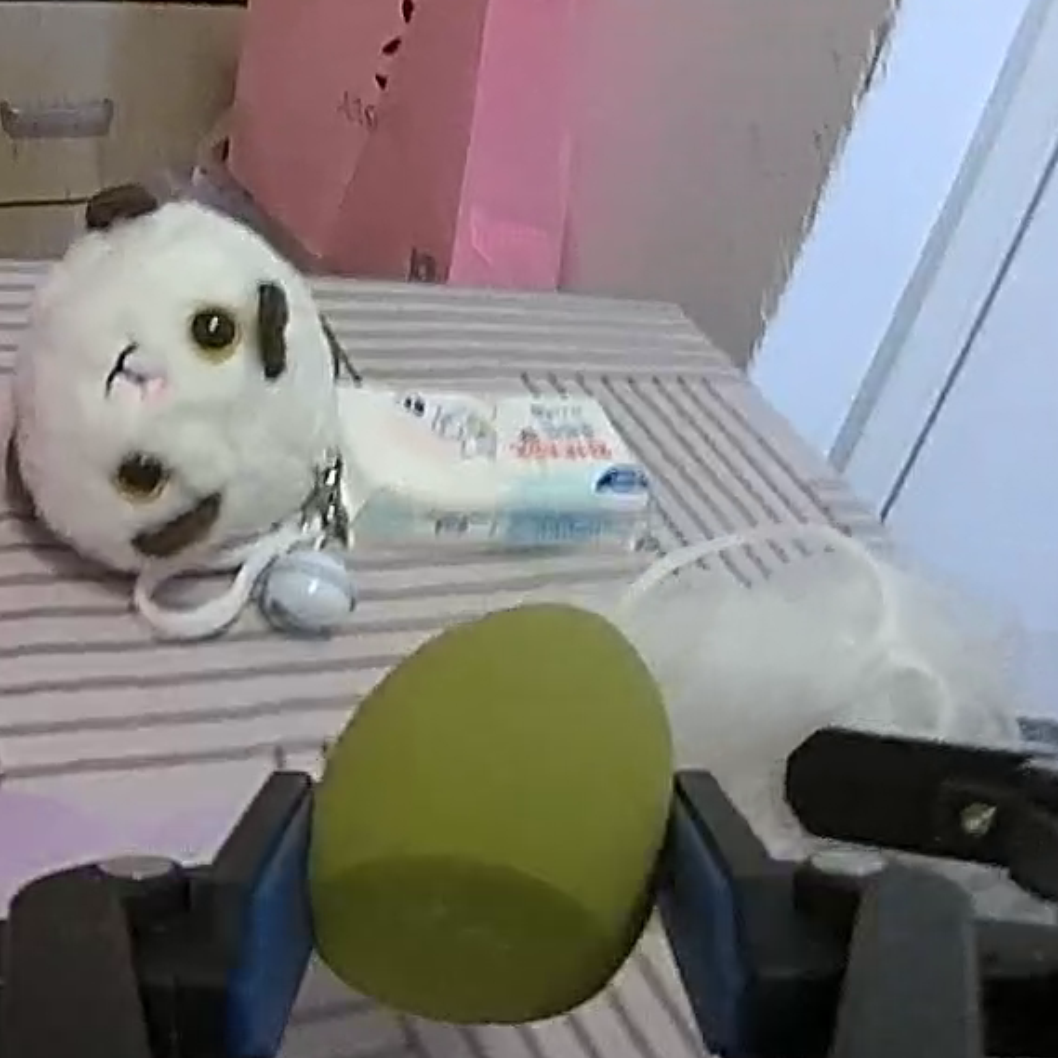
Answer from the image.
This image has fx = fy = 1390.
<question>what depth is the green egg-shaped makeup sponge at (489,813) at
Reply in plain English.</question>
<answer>Maybe 132 millimetres.</answer>
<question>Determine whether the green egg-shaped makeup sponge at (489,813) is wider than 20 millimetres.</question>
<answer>yep</answer>
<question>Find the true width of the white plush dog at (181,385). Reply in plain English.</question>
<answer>Just about 69 millimetres.</answer>
